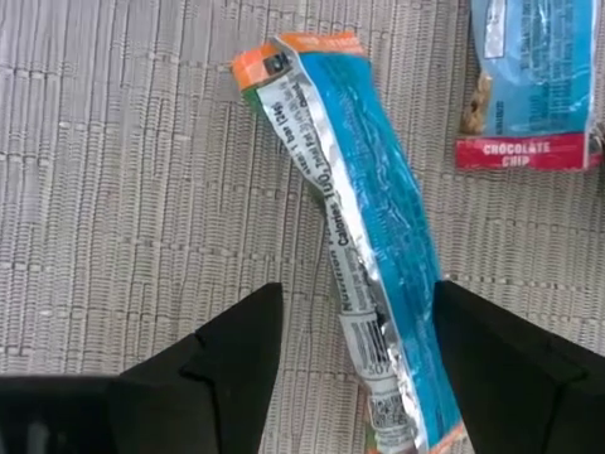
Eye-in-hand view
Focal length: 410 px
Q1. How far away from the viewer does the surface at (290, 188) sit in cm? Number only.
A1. 12.5

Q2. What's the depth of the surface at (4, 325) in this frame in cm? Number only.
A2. 12.0

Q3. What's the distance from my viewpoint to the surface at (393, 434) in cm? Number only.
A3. 11.3

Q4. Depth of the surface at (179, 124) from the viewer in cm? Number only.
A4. 12.2

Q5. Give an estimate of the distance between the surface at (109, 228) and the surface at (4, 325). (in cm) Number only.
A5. 4.0

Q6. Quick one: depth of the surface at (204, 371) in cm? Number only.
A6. 6.2

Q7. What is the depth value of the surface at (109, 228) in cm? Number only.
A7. 12.1

